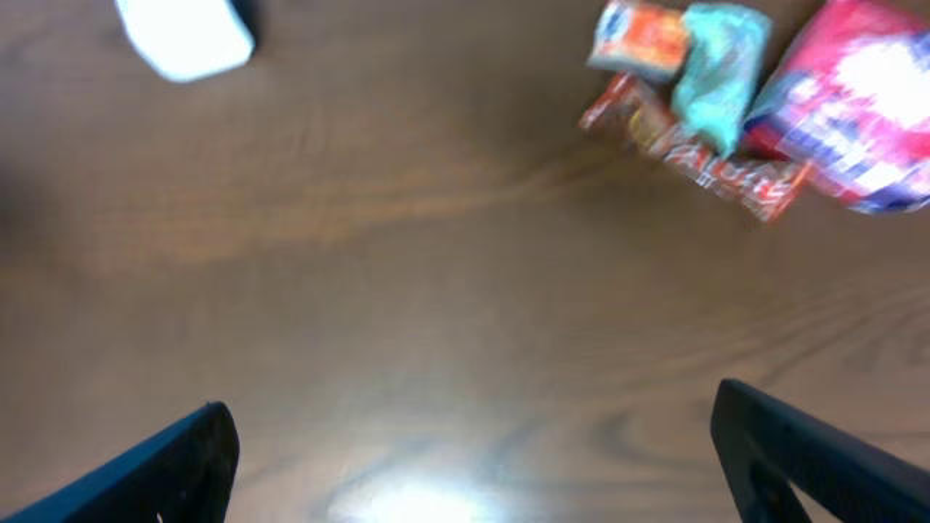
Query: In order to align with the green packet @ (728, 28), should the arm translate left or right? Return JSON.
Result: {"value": "right"}
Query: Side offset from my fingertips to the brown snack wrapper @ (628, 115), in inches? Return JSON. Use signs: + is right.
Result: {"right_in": 5.3}
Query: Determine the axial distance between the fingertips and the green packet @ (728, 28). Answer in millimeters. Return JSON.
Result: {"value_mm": 349}
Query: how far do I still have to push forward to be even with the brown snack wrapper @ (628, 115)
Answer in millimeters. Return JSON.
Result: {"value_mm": 326}
